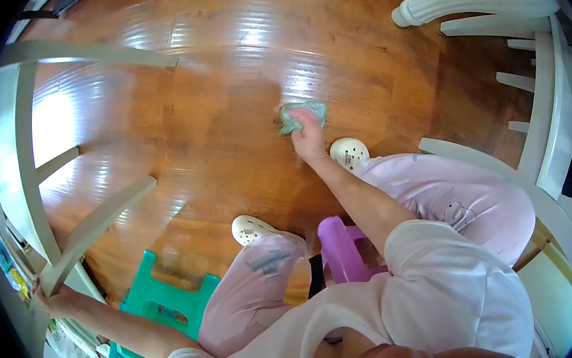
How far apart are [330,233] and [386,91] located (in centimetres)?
43.9

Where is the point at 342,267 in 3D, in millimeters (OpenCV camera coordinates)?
(150, 237, 514)

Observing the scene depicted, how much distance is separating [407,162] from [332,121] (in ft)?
0.705

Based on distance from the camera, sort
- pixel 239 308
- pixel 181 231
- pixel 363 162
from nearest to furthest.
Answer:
pixel 239 308 → pixel 363 162 → pixel 181 231

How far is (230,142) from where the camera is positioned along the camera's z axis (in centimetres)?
52.7

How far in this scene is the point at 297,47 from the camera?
0.440m

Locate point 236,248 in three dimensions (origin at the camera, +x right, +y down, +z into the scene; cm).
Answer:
(-17.2, 23.6, 67.6)

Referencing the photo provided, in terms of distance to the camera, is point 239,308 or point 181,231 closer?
point 239,308

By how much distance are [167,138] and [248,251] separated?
1.260 ft

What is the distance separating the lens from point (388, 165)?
44.2cm

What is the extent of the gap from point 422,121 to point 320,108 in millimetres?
328

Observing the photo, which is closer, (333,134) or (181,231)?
(333,134)

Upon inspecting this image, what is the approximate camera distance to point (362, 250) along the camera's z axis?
510mm

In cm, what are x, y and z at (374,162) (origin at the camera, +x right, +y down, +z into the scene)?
(22.2, -4.1, 49.3)

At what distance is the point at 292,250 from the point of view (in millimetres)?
577

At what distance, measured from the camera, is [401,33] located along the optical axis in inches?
16.27

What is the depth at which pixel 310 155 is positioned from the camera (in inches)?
16.62

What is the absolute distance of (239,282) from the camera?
0.385m

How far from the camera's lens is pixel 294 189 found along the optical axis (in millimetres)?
579

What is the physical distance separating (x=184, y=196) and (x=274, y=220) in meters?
0.286

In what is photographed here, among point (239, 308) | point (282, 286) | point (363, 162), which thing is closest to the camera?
point (239, 308)

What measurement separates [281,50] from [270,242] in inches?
20.15

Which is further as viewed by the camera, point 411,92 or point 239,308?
point 411,92
